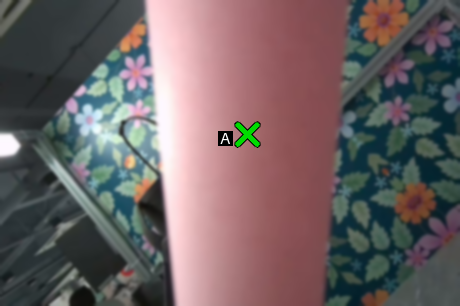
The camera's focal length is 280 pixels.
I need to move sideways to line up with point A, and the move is 0.1 cm right.
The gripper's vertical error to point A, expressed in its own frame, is 6.0 cm up.
